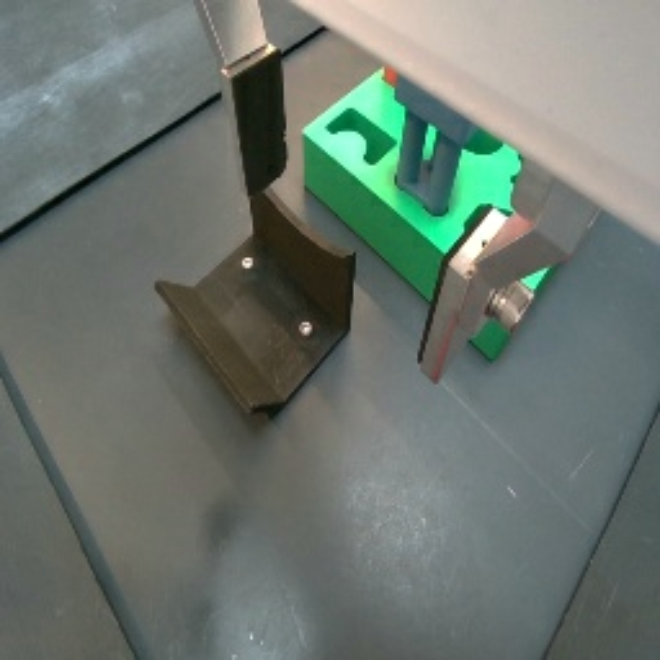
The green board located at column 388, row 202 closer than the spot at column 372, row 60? Yes.
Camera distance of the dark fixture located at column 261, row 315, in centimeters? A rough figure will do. 34 cm.
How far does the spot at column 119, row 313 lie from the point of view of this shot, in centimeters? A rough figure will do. 35 cm.
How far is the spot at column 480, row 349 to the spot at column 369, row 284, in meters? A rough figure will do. 0.10 m.
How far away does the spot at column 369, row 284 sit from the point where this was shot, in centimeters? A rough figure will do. 37 cm.
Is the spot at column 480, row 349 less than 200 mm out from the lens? No.
